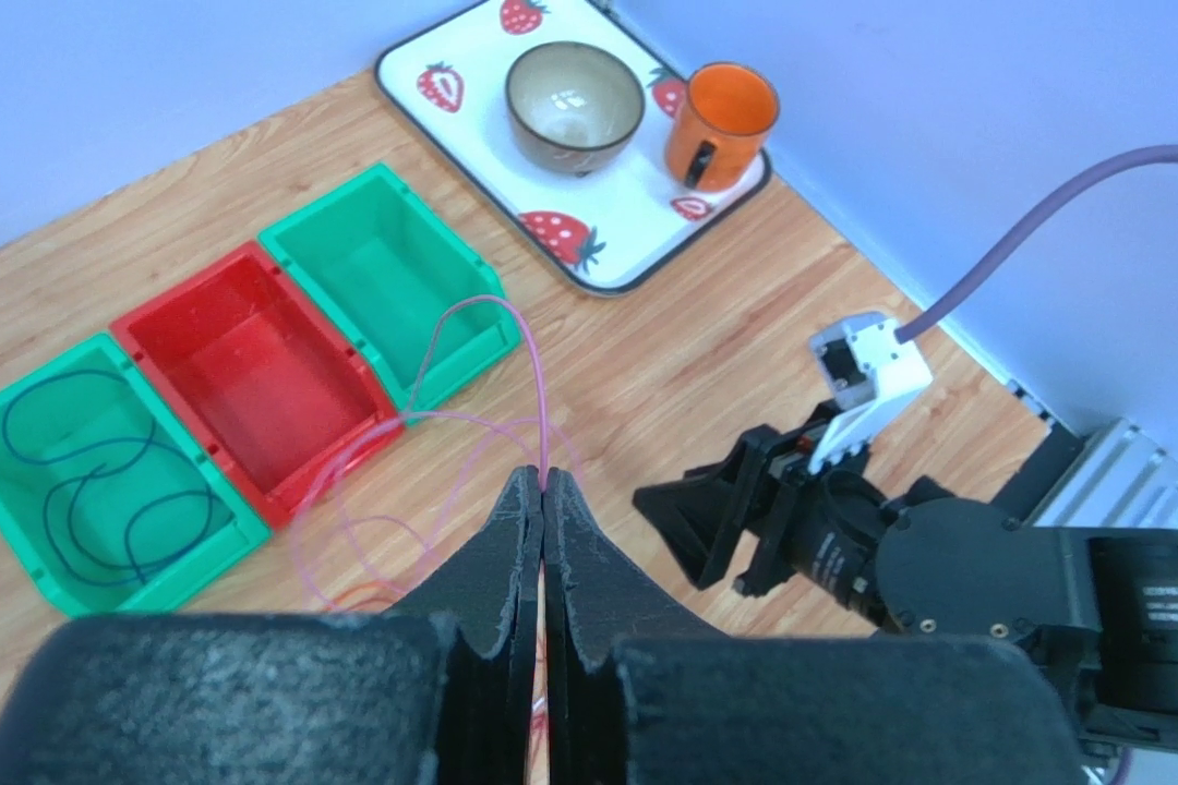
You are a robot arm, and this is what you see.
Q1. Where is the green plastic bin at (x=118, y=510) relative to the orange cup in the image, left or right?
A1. left

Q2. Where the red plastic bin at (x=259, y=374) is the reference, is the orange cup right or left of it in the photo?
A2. right

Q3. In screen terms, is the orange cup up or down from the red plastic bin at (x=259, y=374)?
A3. up

